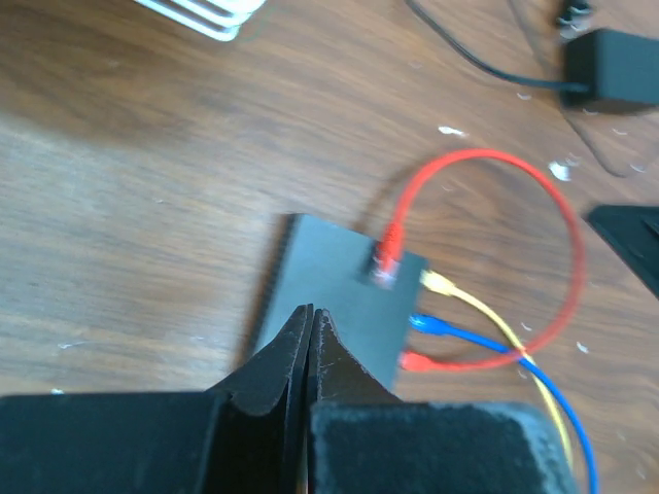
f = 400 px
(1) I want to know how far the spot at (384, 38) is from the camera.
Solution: About 28.5 cm.
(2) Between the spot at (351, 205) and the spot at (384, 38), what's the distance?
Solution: I get 12.2 cm.
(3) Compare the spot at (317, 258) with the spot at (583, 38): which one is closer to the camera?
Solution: The spot at (317, 258), I think.
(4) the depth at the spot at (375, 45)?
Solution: About 28.2 cm from the camera.
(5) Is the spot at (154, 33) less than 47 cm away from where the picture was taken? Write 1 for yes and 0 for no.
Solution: 1
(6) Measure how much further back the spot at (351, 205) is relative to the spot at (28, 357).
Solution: Depth difference is 7.1 cm.
